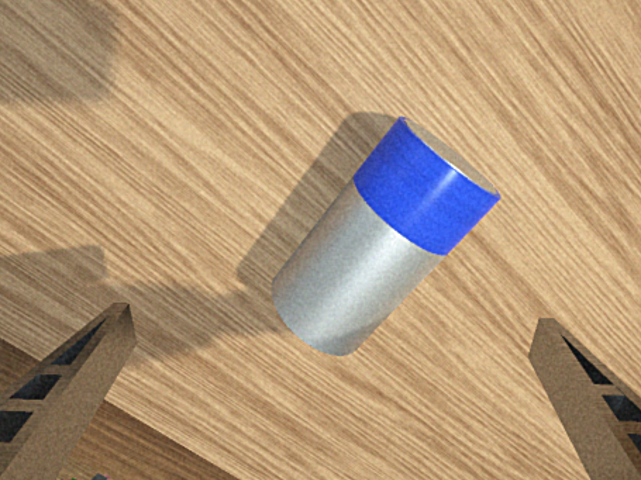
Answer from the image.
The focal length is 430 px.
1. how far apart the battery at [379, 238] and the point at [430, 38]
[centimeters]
approximately 5.5 centimeters
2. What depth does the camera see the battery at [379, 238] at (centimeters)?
approximately 10.4 centimeters
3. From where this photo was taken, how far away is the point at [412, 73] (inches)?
approximately 4.5 inches
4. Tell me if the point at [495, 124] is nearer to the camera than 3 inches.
no
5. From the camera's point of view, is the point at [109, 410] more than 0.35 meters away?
no
